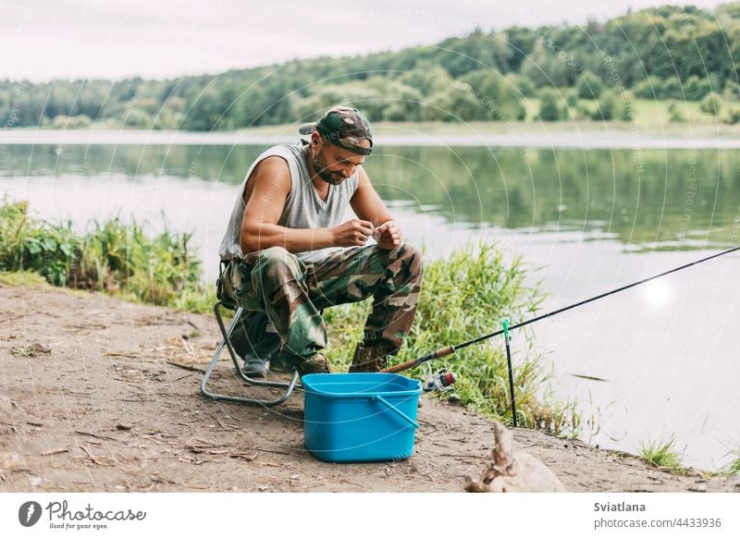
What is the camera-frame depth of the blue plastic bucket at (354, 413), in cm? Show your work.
Edge pixels: (303, 418), (417, 418)
Physical span across the line of sight ~ 36.9 cm
Apparent span = 417 - 303 = 114 px
Focal length ~ 880 px
Distance = focal length * physical span / apparent span = 880 * 36.9 / 114 = 284.8 cm
